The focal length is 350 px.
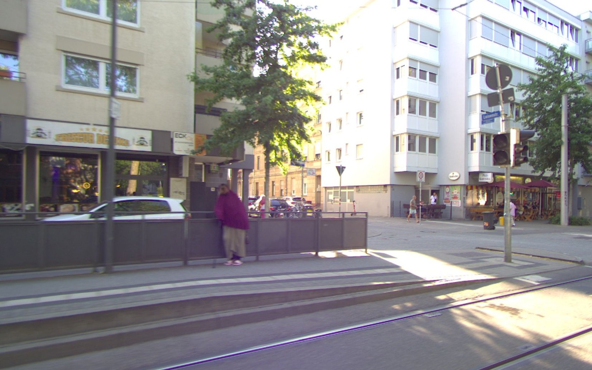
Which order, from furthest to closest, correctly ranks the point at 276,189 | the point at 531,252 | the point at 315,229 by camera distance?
the point at 276,189 > the point at 531,252 > the point at 315,229

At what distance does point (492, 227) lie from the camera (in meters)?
17.8

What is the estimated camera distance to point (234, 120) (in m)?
12.1

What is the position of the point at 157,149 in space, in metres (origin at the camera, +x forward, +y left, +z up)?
(13.05, 5.01, 1.23)

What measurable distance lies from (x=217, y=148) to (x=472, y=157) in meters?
19.8

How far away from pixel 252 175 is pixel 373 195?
84.3ft

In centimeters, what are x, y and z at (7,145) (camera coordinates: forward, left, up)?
(1246, 989, 131)

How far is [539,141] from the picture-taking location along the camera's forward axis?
75.4 feet

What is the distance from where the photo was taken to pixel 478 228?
55.7 feet

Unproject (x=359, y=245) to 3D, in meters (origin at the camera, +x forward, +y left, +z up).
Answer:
(8.46, -1.53, -1.41)

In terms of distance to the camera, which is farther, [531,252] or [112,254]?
[531,252]

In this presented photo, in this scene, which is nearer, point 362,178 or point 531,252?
point 531,252

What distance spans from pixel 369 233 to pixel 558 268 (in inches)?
278

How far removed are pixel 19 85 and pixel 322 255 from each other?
39.2 feet

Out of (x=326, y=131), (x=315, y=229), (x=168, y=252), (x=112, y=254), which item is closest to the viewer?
(x=112, y=254)

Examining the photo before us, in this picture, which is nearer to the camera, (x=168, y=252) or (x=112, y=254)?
(x=112, y=254)

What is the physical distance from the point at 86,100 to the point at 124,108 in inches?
50.5

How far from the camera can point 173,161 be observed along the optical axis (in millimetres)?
14909

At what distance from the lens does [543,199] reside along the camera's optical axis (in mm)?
31379

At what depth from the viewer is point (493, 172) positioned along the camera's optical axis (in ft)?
91.6

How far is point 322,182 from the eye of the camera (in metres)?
34.6

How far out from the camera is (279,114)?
469 inches

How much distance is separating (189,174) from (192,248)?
30.5ft
